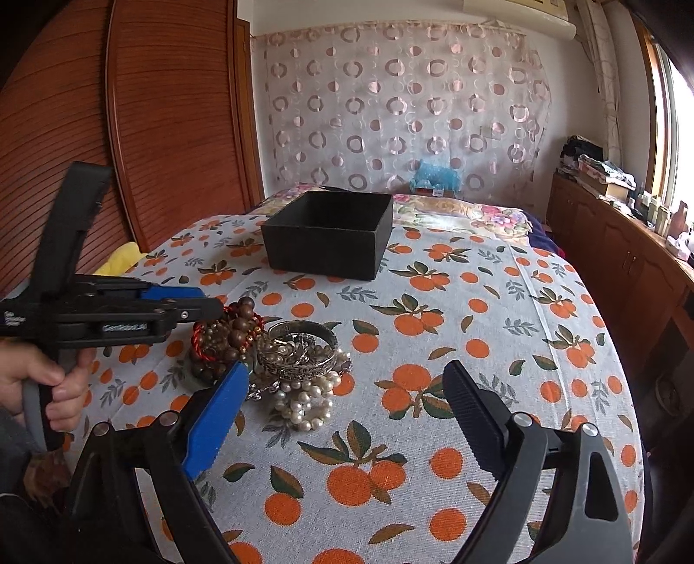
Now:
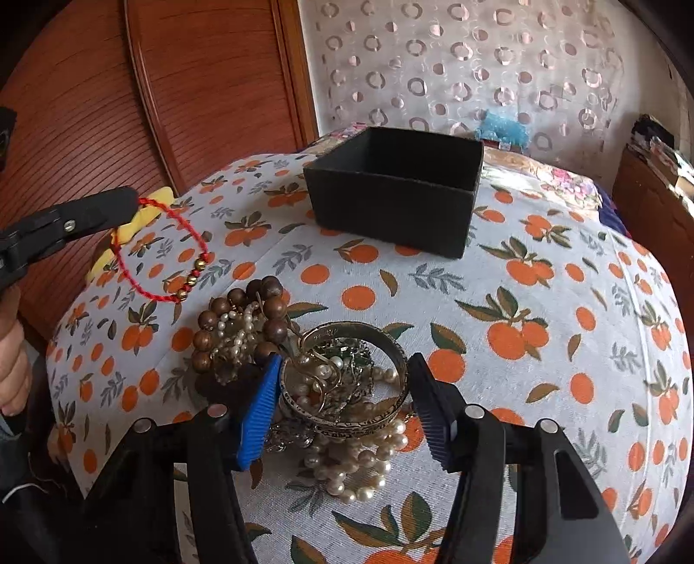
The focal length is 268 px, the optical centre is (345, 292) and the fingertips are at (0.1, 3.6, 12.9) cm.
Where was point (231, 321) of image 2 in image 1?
[217, 329]
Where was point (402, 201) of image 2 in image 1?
[328, 244]
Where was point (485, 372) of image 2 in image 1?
[393, 344]
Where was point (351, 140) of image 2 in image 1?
[294, 202]
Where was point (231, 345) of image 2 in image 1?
[218, 343]
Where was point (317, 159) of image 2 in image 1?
[268, 219]
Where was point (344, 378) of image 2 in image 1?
[297, 351]
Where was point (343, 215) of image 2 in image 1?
[288, 260]
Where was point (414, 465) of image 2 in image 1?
[350, 403]
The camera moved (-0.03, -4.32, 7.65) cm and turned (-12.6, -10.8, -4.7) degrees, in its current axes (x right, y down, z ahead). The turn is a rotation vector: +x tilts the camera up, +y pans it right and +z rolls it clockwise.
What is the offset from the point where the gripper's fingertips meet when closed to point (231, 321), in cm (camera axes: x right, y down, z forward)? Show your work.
In image 1: (217, 329)
Lens distortion: small
Without the rotation = (217, 329) rotated by (12.6, 10.8, 4.7) degrees = (275, 261)
Disparity in y = 261 - 321 = -60 px
Pixels from centre = 261 - 292 = -31 px
Depth = (focal length × move down - pixels from centre × move ahead) / disparity = (268 × (-4.32) - (-31) × 7.65) / (-60) = (-1157.76 - (-237.15)) / (-60) = -920.61 / (-60) = 15.3 cm
Right of the camera ≈ -7.0 cm
Down from the camera ≈ 1.8 cm
From the fingertips = (right, down, depth) - fingertips = (-7.0, 1.8, 15.3) - (0.1, 3.6, 12.9) = (-7.1, -1.8, 2.4) cm
Would the fingertips close on that exact spot? no
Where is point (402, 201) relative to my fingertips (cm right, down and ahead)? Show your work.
In image 1: (328, 244)
Lens distortion: too large to triangulate
Depth ≈ 17.1 cm
Right of the camera ≈ 3.9 cm
Down from the camera ≈ -6.1 cm
From the fingertips = (right, down, depth) - fingertips = (3.9, -6.1, 17.1) - (0.1, 3.6, 12.9) = (3.8, -9.7, 4.2) cm
Would the fingertips close on that exact spot? no
